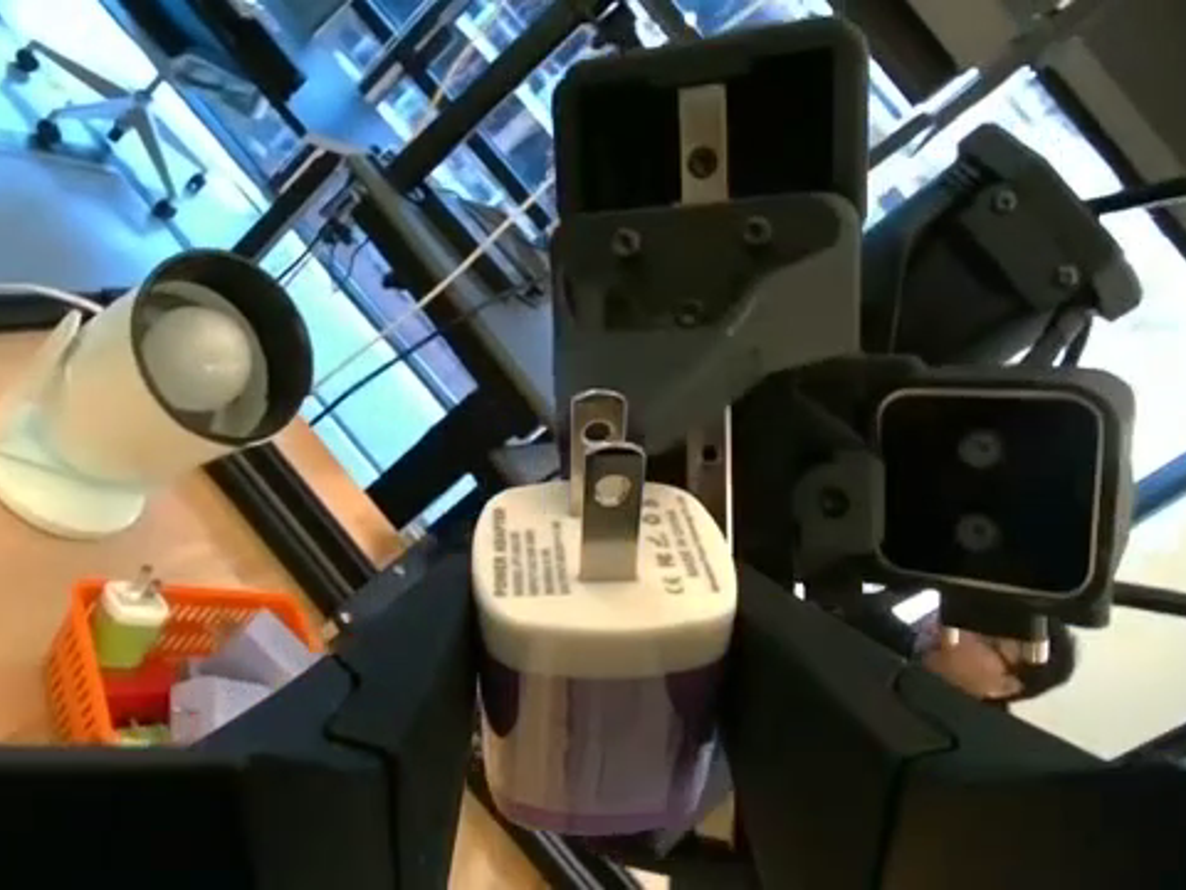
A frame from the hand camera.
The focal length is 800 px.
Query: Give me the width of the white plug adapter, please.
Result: approx. 0.026 m
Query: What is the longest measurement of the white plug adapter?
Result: approx. 0.046 m
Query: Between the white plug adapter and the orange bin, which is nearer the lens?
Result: the white plug adapter
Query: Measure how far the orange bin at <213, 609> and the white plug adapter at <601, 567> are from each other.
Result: approx. 0.443 m
